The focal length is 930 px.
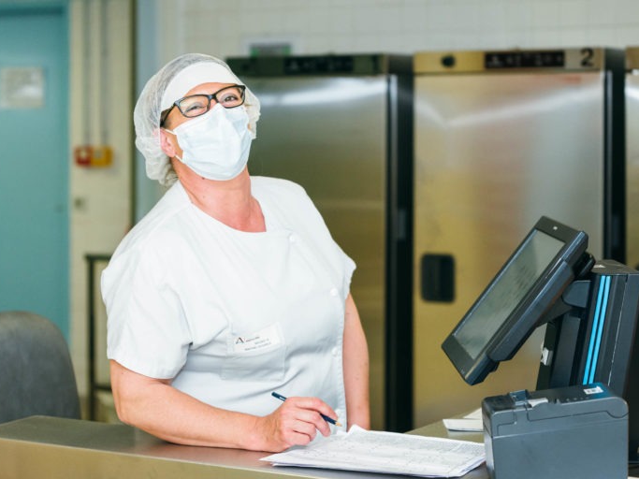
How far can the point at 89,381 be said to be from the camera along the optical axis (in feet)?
14.9

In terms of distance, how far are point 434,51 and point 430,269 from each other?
896 mm

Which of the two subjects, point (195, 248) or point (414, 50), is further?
point (414, 50)

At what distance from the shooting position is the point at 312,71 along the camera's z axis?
3760 millimetres

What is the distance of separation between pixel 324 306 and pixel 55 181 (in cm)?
312

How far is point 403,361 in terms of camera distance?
12.5 feet

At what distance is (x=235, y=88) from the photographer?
6.45ft

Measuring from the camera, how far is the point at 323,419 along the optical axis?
1.61 metres

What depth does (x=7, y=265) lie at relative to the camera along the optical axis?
4903 millimetres

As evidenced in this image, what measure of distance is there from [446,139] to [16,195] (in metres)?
2.40

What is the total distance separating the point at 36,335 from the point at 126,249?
0.61 metres

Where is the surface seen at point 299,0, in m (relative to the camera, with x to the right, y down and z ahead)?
(-0.09, -1.09, 4.27)

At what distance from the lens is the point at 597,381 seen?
4.96 feet

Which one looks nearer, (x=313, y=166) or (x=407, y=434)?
(x=407, y=434)

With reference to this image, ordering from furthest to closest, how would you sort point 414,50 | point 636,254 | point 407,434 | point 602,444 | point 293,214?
point 414,50
point 636,254
point 293,214
point 407,434
point 602,444

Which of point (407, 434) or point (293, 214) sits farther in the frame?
point (293, 214)

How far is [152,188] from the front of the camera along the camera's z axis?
452cm

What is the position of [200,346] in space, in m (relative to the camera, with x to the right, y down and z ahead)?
(-0.23, 0.21, 1.82)

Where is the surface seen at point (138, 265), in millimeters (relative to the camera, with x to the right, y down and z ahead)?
(-341, 49, 1760)

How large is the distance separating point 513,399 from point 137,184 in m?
3.41

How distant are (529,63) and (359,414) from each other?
191cm

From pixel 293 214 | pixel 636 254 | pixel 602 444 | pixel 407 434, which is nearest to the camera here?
pixel 602 444

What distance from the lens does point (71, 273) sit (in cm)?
471
